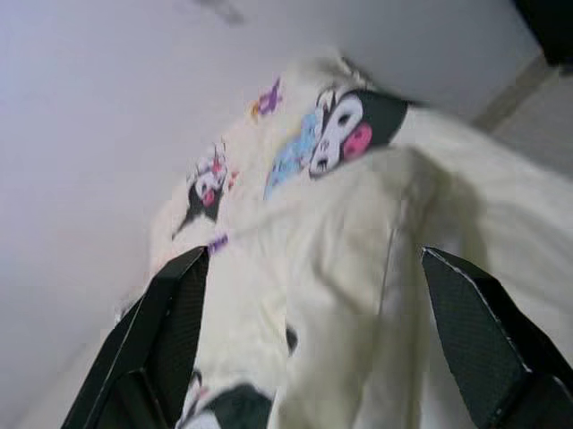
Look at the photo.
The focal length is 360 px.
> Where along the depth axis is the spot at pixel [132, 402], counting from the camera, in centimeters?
6.7
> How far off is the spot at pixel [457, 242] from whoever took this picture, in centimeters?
24.5
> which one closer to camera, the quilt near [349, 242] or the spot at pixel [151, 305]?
spot at pixel [151, 305]
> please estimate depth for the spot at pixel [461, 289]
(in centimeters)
9.1
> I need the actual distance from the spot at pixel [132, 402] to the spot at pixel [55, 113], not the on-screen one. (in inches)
40.5
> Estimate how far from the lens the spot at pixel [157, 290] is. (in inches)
3.3
